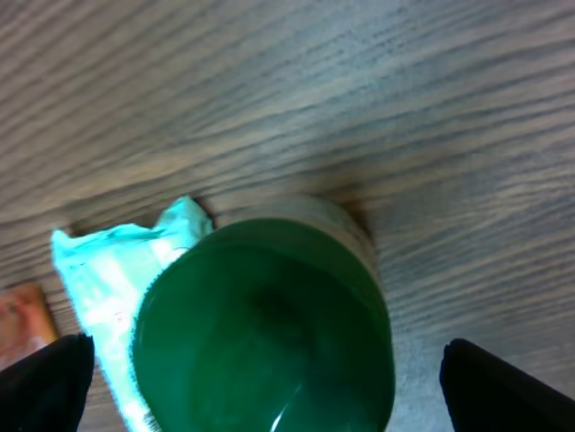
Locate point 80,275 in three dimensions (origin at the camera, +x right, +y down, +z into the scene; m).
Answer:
(-0.089, 0.026, 0.163)

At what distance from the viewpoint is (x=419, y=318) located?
0.552ft

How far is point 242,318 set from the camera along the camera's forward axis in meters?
0.08

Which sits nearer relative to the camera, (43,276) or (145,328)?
(145,328)

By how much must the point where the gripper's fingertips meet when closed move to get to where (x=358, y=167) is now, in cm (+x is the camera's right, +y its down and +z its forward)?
(3.4, -5.5, 6.7)

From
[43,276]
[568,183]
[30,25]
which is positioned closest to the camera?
[568,183]

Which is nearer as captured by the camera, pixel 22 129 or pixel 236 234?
pixel 236 234

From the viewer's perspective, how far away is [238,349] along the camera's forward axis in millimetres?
81

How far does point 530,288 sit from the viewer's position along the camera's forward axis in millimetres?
159

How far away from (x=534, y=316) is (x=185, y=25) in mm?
188

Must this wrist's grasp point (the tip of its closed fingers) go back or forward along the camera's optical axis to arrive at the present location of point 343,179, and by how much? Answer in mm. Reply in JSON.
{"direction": "forward", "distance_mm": 69}

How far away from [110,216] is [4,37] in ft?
0.33

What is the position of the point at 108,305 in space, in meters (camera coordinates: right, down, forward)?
(-0.078, 0.039, 0.164)

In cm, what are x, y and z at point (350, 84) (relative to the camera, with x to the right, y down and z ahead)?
(2.5, -5.3, 15.7)

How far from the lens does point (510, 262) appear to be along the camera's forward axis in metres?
0.16

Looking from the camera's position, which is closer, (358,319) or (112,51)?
(358,319)

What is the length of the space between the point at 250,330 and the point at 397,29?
12.8 cm

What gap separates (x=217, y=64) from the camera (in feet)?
0.54

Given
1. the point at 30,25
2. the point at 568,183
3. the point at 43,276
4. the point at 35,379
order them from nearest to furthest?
the point at 35,379 → the point at 568,183 → the point at 30,25 → the point at 43,276

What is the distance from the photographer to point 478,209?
0.516 ft

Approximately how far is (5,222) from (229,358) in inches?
7.01

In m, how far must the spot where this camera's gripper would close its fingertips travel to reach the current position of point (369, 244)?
0.08

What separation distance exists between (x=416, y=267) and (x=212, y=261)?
0.11 metres

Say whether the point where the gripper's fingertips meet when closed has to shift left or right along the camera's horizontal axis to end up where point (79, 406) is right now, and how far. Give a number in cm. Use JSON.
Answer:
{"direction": "left", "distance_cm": 4.4}

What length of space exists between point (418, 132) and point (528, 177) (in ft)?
0.15

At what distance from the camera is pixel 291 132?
0.16 m

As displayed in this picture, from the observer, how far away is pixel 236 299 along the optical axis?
0.08 meters
